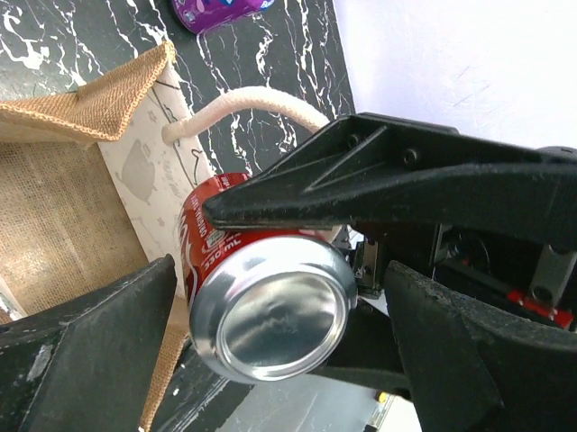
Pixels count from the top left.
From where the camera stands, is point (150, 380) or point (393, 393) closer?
Point (150, 380)
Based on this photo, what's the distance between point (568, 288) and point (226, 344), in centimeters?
Approximately 12.0 cm
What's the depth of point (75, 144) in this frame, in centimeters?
Approximately 30.8 cm
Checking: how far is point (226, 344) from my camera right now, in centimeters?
Approximately 11.9 cm
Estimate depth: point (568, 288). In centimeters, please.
Approximately 12.1 cm
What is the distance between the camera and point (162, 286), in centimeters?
Approximately 13.1 cm
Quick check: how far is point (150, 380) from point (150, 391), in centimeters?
Approximately 11.2 cm
